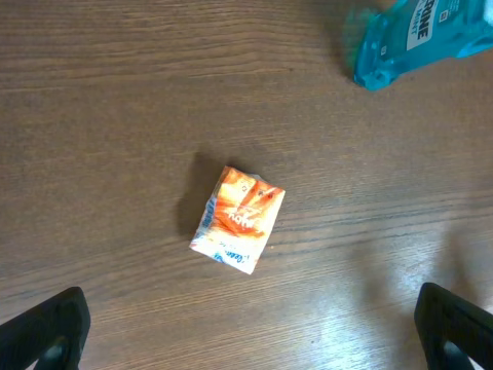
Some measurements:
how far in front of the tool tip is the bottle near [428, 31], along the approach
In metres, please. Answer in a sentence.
The approach-axis offset between the TCP and the bottle near [428, 31] is 0.174 m.
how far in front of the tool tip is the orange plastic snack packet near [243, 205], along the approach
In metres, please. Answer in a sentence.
The approach-axis offset between the TCP and the orange plastic snack packet near [243, 205] is 0.149 m.
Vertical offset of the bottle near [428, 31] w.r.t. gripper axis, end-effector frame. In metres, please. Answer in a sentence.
For the arm to point straight at the bottle near [428, 31], its up/down shift in the gripper's own frame is 0.068 m up.
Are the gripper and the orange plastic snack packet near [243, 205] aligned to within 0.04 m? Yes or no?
no
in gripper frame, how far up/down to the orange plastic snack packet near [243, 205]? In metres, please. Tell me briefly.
Move 0.051 m down.
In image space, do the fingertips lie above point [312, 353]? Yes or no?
Yes.
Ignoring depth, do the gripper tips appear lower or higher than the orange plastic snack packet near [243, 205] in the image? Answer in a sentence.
In the image, the gripper tips appear lower than the orange plastic snack packet near [243, 205].
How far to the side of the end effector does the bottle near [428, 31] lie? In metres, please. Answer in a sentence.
To line the gripper up with the bottle near [428, 31], it needs to move 0.117 m right.
